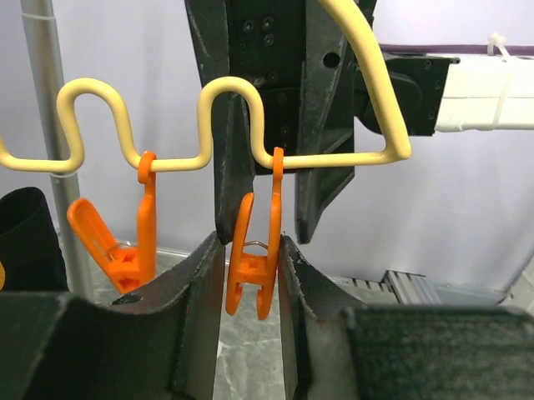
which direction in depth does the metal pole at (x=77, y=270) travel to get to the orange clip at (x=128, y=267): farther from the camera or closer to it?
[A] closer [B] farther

A

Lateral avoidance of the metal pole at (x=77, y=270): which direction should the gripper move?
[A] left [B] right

B

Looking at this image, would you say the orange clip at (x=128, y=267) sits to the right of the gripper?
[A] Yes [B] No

B

